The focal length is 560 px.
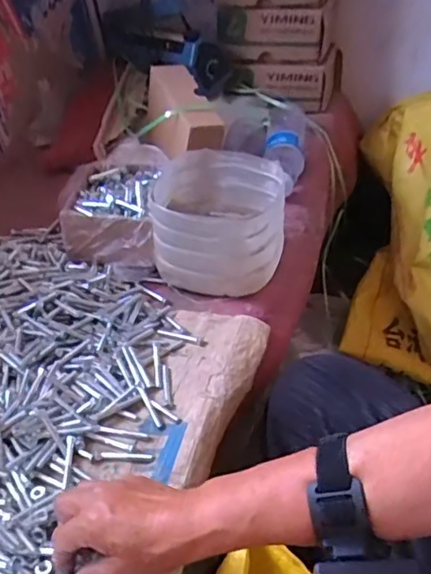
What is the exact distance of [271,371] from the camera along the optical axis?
2.127 feet

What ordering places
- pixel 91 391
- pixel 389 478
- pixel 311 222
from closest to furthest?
pixel 389 478, pixel 91 391, pixel 311 222

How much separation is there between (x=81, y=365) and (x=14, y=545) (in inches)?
8.01

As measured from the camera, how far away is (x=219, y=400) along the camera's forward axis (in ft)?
1.829

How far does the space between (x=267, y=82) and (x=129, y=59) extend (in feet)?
0.876

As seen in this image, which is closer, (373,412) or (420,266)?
(373,412)

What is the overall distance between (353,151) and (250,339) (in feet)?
1.972

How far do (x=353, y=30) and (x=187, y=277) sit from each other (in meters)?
0.628

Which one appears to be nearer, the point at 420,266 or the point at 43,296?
the point at 43,296

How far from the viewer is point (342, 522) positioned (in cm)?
34.7

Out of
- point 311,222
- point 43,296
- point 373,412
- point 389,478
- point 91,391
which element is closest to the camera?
point 389,478

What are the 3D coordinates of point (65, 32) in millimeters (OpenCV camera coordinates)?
(-290, -481, 1120)

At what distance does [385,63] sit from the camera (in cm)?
114.3

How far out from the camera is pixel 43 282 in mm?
662

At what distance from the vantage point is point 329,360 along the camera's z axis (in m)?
0.551

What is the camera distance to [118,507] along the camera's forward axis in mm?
400

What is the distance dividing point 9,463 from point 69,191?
1.254ft

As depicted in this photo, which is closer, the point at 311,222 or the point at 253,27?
the point at 311,222

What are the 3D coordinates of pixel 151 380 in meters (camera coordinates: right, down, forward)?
(-0.070, 0.103, 0.594)

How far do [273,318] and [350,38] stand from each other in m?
0.639

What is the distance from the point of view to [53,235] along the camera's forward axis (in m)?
0.788

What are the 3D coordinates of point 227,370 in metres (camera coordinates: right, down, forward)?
(0.012, 0.091, 0.589)

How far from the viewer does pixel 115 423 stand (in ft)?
1.786
